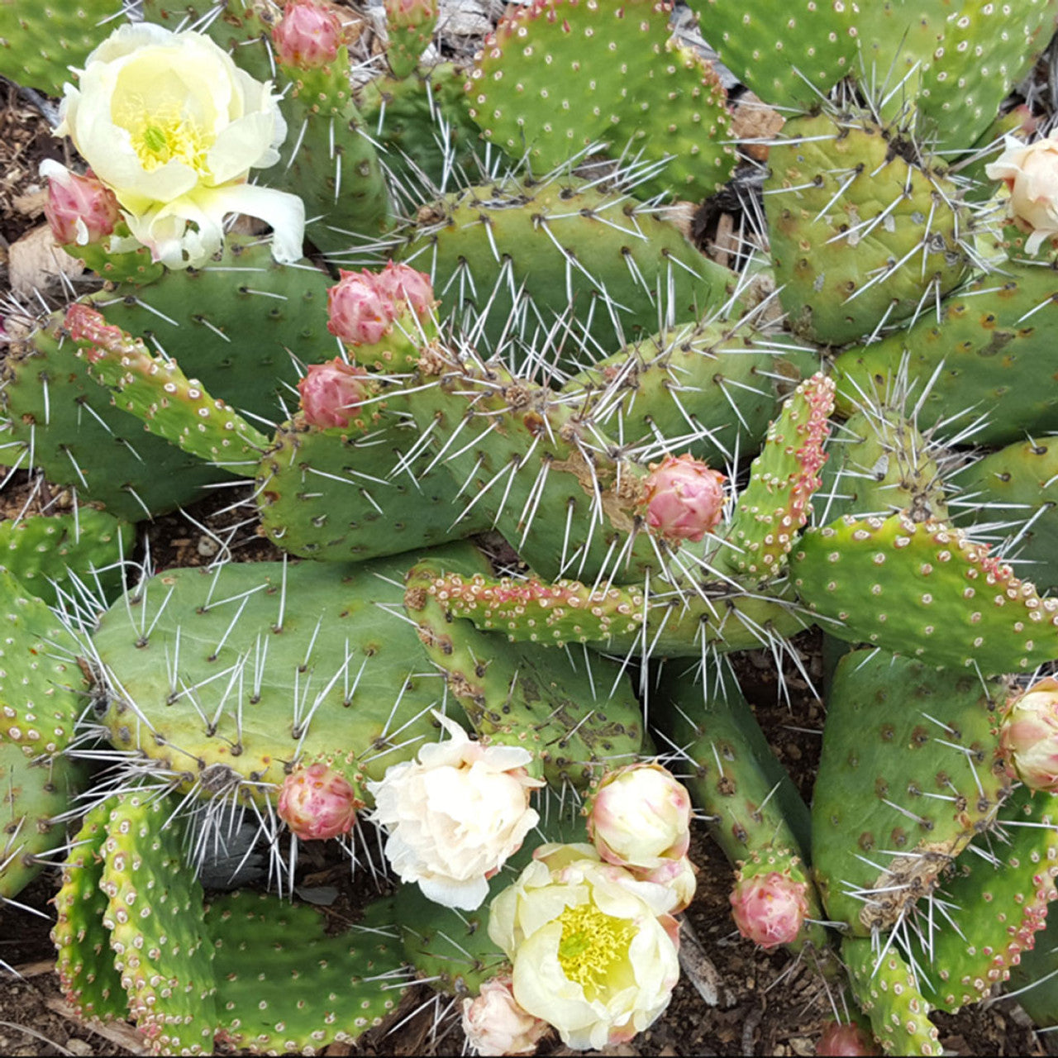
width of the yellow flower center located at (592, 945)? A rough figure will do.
Approx. 3 cm.
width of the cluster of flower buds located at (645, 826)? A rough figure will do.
Approx. 4 cm.
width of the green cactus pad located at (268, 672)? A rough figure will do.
Approx. 9 cm.
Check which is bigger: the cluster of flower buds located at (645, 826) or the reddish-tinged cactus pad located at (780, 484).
The reddish-tinged cactus pad.
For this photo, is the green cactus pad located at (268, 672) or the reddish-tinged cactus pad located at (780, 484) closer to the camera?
The reddish-tinged cactus pad.
